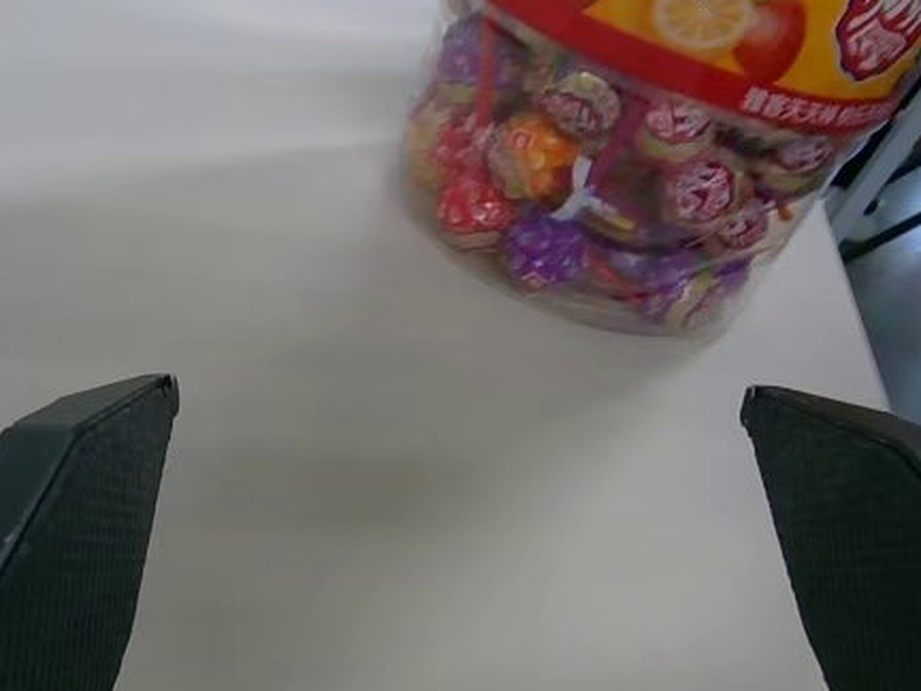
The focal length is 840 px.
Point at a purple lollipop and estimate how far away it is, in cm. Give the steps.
Pixel: (546, 248)
Endpoints: (509, 260), (585, 235)
Size in pixels = √((585 − 509)² + (260 − 235)²) = 80 px
Actual size ≈ 2.3 cm
Depth = focal length × actual size / size in pixels = 840 × 2.3 / 80 = 24.1 cm
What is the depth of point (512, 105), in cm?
23.6
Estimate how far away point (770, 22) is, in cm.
19.0
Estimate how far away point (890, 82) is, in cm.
20.1
